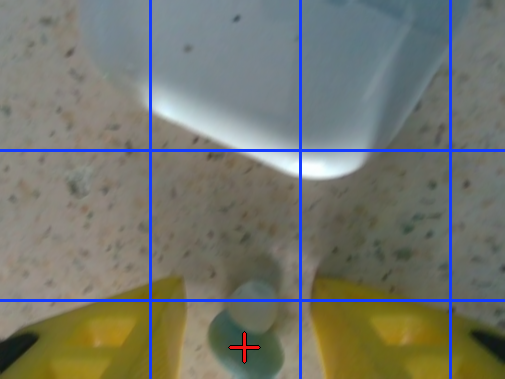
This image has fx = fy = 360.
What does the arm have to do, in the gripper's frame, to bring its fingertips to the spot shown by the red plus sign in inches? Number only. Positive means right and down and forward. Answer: -0.1, 0.4, -0.3
